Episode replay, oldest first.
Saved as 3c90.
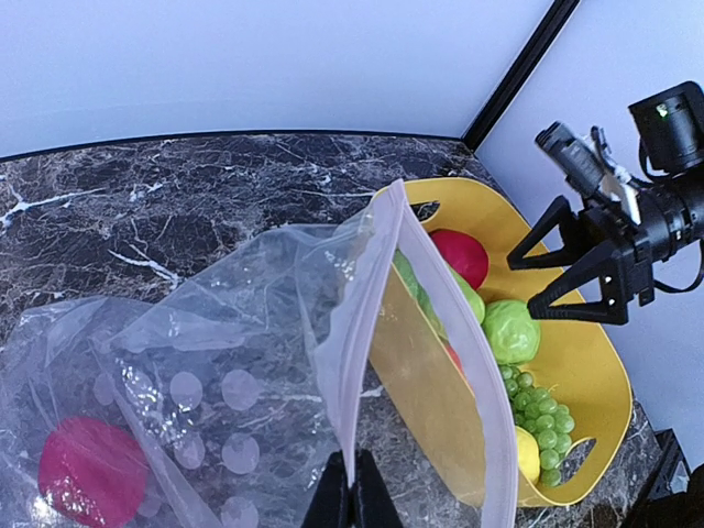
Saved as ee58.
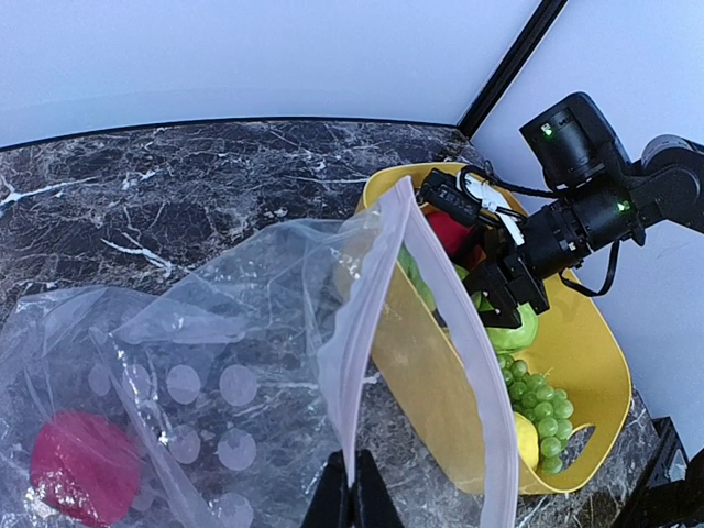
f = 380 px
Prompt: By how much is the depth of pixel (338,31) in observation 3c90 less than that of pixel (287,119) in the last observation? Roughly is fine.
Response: 8cm

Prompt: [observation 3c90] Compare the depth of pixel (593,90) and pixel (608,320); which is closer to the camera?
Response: pixel (608,320)

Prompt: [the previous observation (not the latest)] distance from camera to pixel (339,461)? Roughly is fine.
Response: 8cm

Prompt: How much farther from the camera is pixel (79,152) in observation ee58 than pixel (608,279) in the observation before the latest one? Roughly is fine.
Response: 14cm

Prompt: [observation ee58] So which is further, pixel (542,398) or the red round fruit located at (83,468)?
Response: pixel (542,398)

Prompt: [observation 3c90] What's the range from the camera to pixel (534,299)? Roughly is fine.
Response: 25cm

